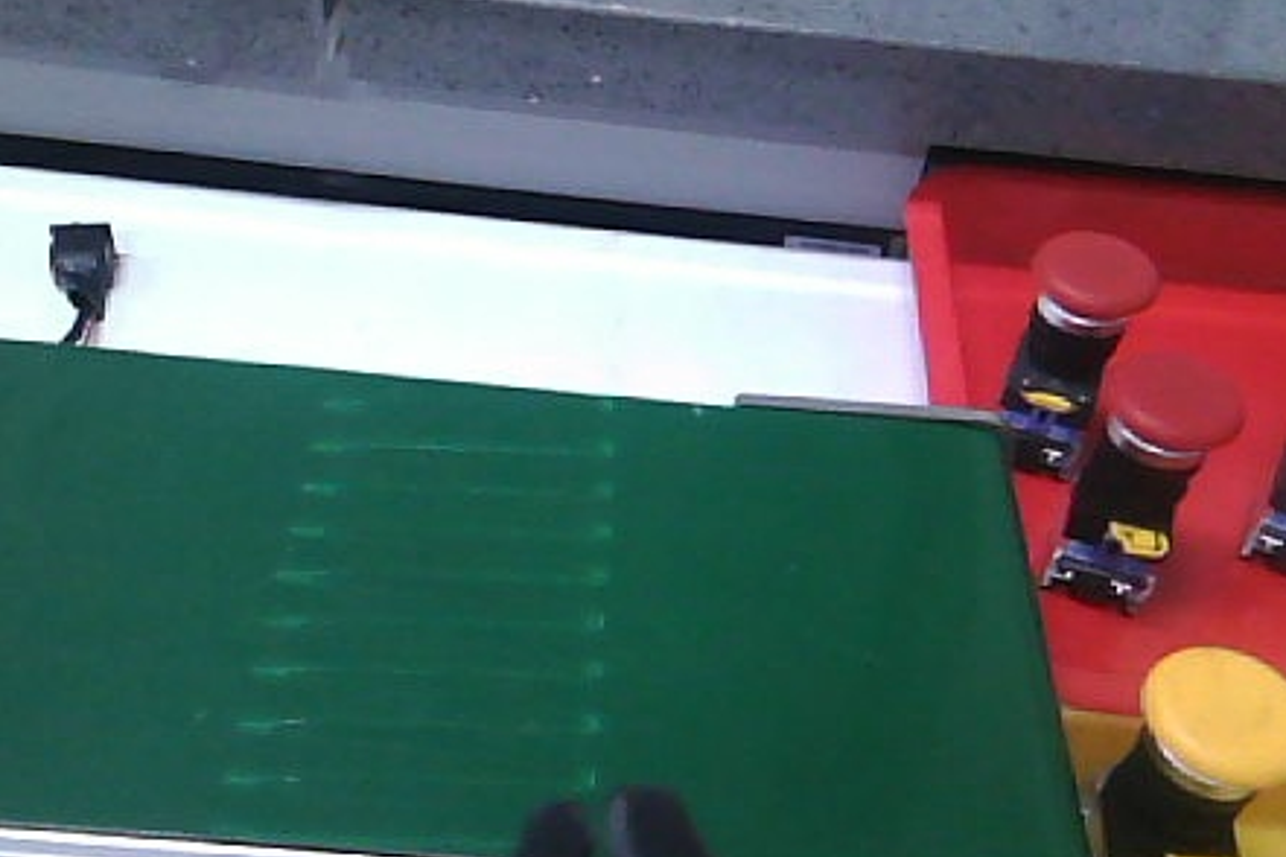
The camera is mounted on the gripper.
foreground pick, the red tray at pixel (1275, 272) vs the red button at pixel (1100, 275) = the red button
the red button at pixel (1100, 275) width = 3.6 centimeters
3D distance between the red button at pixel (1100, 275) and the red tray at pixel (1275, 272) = 16.0 centimeters
